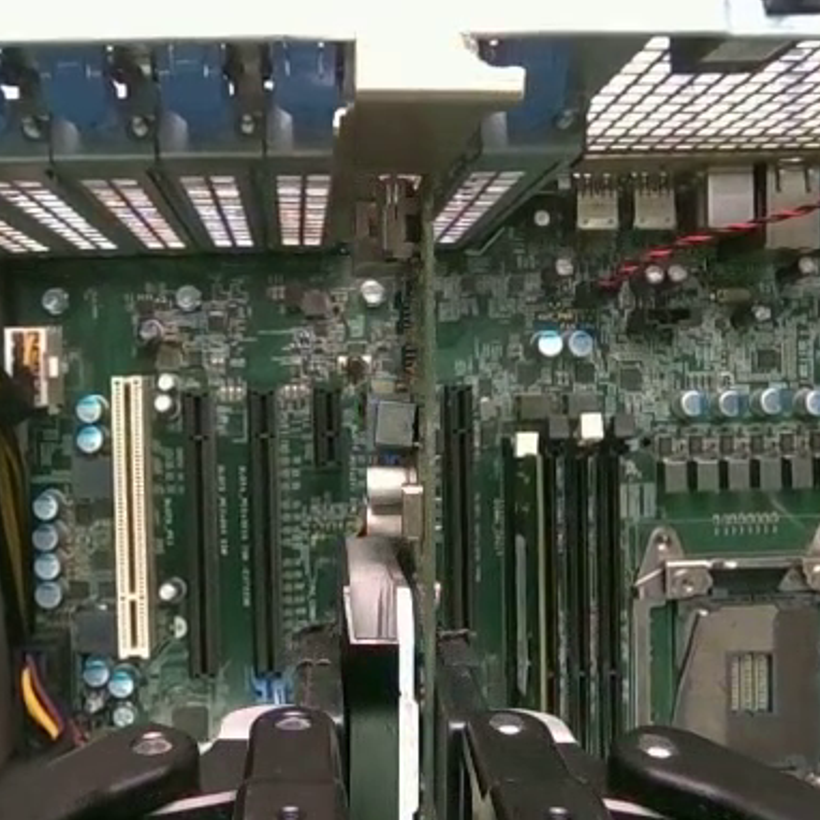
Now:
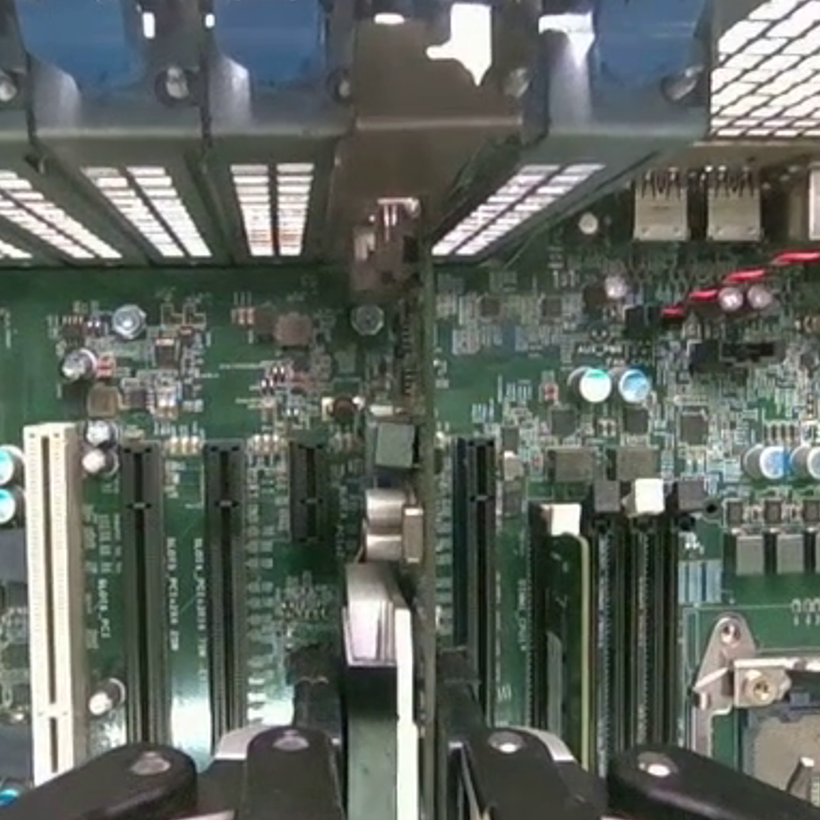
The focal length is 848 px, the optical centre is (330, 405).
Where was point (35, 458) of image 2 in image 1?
[119, 400]
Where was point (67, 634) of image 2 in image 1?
[143, 537]
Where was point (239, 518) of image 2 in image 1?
[274, 449]
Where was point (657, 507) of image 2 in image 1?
[599, 434]
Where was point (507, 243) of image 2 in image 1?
[477, 234]
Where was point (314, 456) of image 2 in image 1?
[332, 399]
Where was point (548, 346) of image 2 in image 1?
[515, 314]
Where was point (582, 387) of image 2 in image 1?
[540, 345]
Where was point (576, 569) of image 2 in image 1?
[533, 479]
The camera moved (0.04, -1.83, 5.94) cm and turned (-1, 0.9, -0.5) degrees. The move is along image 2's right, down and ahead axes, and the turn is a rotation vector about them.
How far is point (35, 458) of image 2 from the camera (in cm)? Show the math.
In image 1: (119, 400)
Lens distortion: small
Without the rotation = (119, 400) rotated by (1, -0.9, 0.5) degrees = (105, 383)
Disparity in y = 383 − 458 = -75 px
Pixels from centre = 383 − 405 = -22 px
Depth = (focal length × move down − pixels from centre × move ahead) ÷ disparity = (848 × (-1.83) − (-22) × 5.94) ÷ (-75) = (-1551.84 − (-130.68)) ÷ (-75) = -1421.16 ÷ (-75) = 18.9 cm
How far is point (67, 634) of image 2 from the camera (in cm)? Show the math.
In image 1: (143, 537)
Lens distortion: small
Without the rotation = (143, 537) rotated by (1, -0.9, 0.5) degrees = (128, 521)
Disparity in y = 521 − 634 = -113 px
Pixels from centre = 521 − 405 = 116 px
Depth = (focal length × move down − pixels from centre × move ahead) ÷ disparity = (848 × (-1.83) − 116 × 5.94) ÷ (-113) = (-1551.84 − 689.04) ÷ (-113) = -2240.88 ÷ (-113) = 19.8 cm
